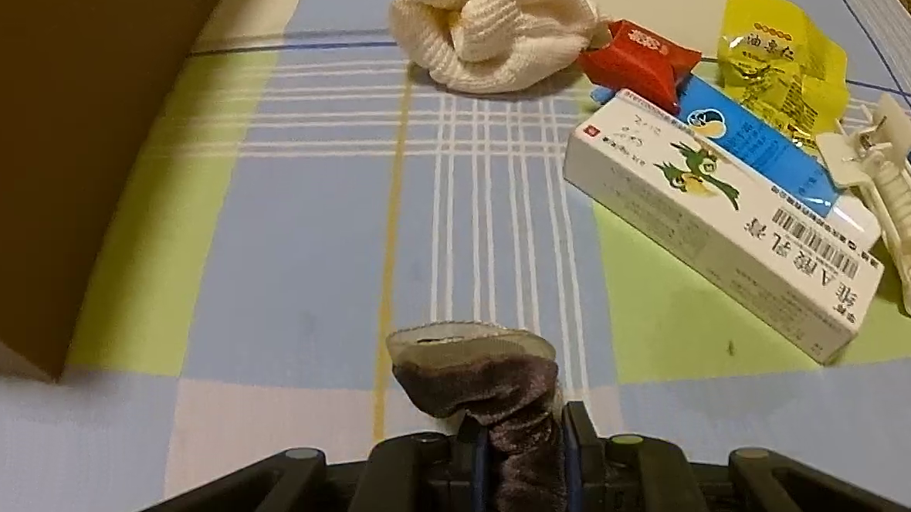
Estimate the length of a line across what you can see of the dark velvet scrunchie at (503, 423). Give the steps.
Physical size ≈ 5.0 cm
Edge pixels: (449, 322), (564, 509)
Size in pixels = √((564 − 449)² + (509 − 322)²) = 220 px
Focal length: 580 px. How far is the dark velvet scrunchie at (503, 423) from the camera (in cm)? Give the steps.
Depth = focal length × physical size ÷ size in pixels = 580 × 5.0 ÷ 220 = 13.2 cm
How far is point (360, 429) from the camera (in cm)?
16.5
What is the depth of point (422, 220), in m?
0.209
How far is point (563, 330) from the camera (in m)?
0.191
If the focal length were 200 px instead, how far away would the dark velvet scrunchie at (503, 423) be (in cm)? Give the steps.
Depth = focal length × physical size ÷ size in pixels = 200 × 5.0 ÷ 220 = 4.5 cm
